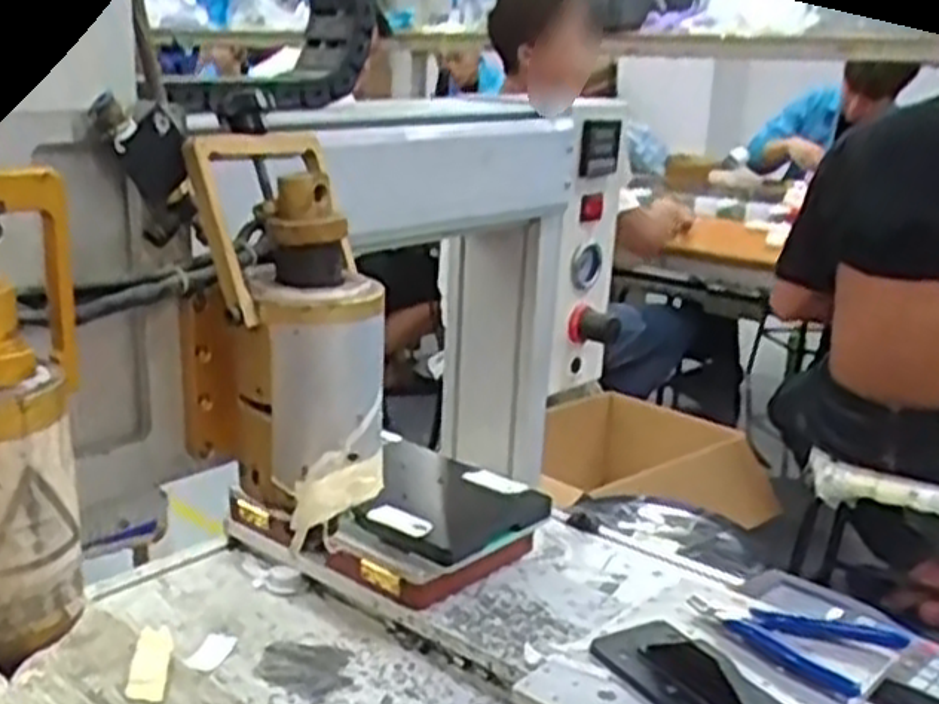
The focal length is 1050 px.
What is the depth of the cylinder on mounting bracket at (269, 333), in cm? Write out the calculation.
Opposite edges: (286, 131), (279, 509)
True span ≈ 18.5 cm
Span in the image = sqrt((286 - 279)^2 + (509 - 131)^2) = 378 px
Depth = focal length * true span / span in the image = 1050 * 18.5 / 378 = 51.4 cm
